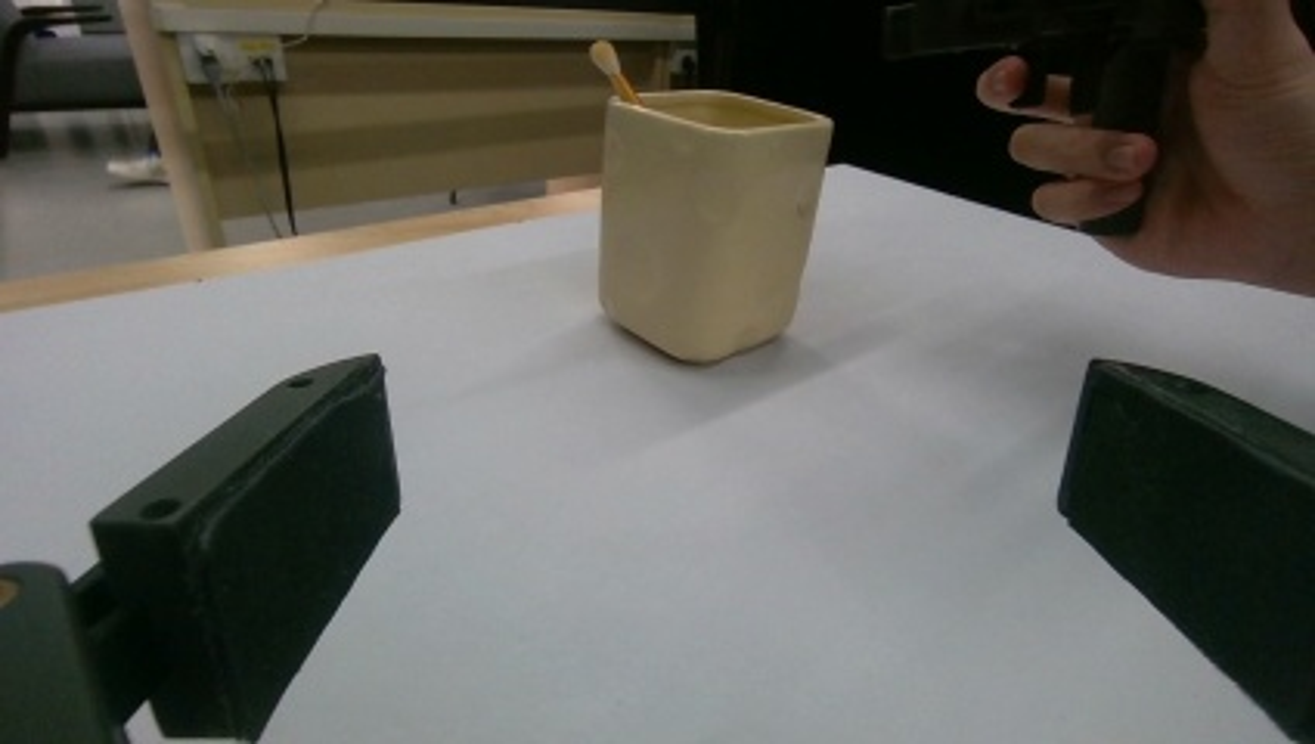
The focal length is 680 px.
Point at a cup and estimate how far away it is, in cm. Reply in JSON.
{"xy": [714, 153], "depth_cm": 26.8}
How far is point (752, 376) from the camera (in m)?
0.32
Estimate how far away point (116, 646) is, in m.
0.05
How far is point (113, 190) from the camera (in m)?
2.49
